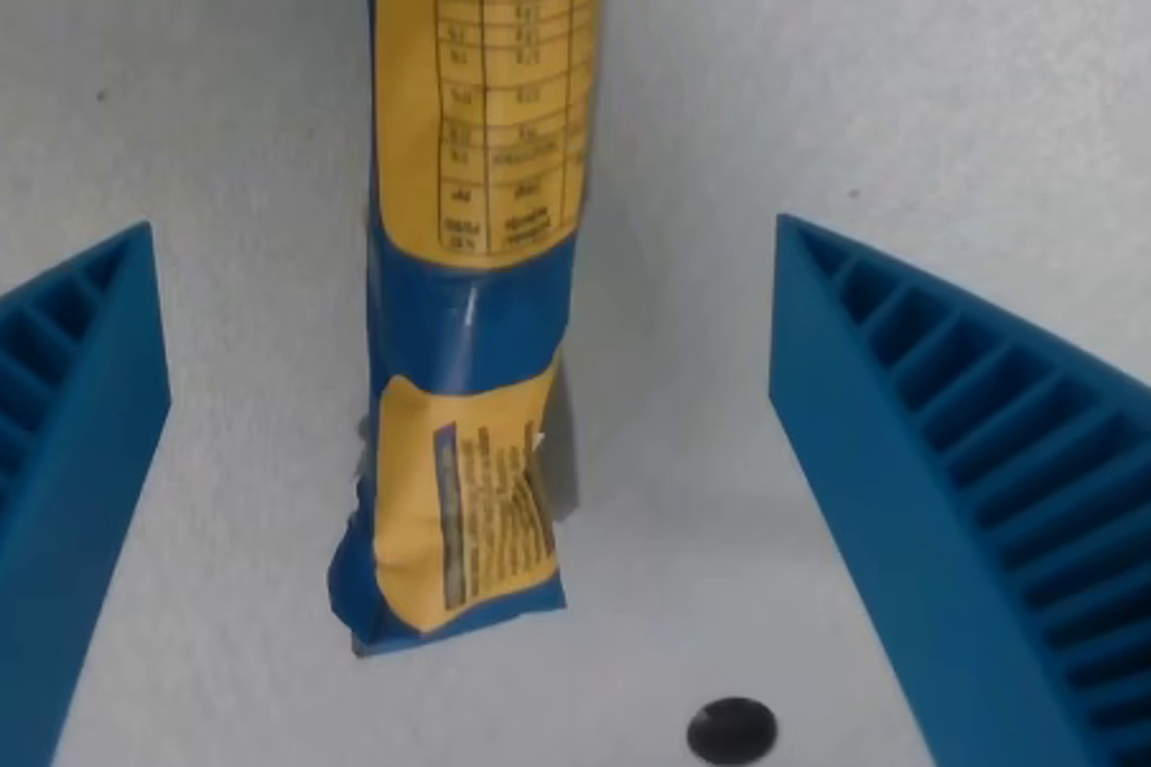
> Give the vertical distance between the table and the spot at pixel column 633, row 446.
around 0.0 cm
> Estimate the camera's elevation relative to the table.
around 23.4 cm
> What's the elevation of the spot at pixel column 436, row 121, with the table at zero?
around 3.3 cm
